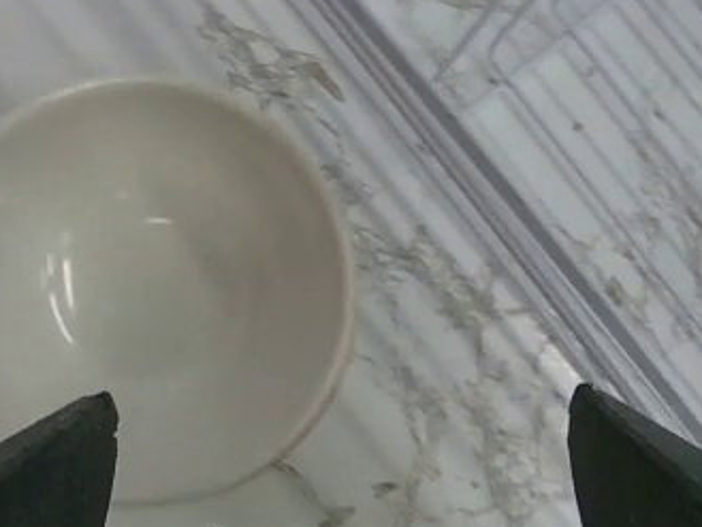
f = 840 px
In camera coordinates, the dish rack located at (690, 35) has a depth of 33 centimetres.
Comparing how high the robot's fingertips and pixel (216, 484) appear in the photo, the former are higher.
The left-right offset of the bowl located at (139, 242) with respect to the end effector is 7 centimetres left.
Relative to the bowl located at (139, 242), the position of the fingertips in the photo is lower.
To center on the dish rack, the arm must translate right.
